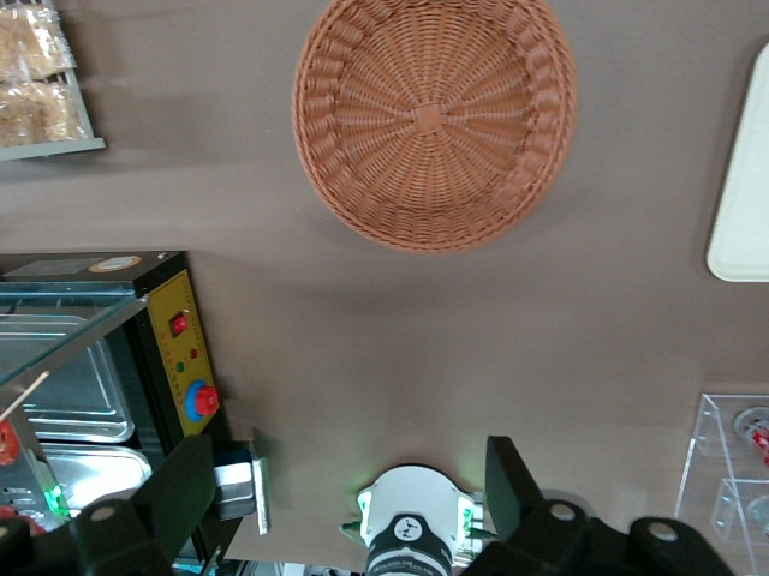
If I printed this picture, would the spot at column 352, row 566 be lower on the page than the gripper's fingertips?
Yes
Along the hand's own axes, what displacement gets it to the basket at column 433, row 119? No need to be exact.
Right: 66 millimetres, up: 187 millimetres, forward: 398 millimetres
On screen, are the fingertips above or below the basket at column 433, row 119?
Below
